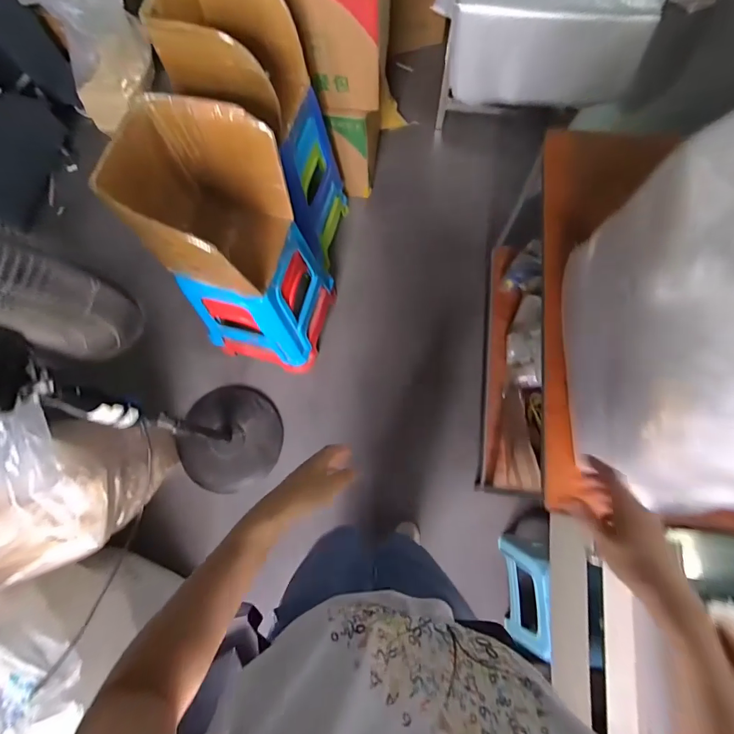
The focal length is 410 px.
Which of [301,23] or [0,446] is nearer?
[0,446]

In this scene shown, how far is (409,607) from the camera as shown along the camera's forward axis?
559 mm

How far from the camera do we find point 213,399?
1.453 m

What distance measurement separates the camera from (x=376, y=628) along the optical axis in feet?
0.930

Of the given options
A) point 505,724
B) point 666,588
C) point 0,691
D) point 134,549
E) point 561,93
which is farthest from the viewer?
point 561,93

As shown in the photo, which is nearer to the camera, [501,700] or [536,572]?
[501,700]

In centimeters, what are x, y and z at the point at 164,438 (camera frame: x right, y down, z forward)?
(-67.8, 23.8, 136.2)

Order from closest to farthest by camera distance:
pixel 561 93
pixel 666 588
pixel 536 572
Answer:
pixel 666 588 < pixel 536 572 < pixel 561 93

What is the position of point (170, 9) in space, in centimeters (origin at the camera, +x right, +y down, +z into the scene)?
(-47.8, -87.0, 99.0)

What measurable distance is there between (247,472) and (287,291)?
0.692 metres

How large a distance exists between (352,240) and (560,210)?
1.047 metres

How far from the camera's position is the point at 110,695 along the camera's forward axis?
1.125 feet

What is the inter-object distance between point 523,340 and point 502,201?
843 millimetres

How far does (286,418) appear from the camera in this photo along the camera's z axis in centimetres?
164.9

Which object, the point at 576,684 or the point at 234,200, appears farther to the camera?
the point at 234,200

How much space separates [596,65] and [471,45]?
452 mm

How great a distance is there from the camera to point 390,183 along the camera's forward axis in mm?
2039

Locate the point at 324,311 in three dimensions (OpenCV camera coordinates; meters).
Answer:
(-0.156, -0.203, 1.493)

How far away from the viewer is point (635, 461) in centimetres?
58.7

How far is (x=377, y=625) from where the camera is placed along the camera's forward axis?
28.7 cm

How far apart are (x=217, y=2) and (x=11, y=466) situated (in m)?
1.189

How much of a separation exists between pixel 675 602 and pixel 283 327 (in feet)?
3.562

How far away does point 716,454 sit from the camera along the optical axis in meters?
0.488
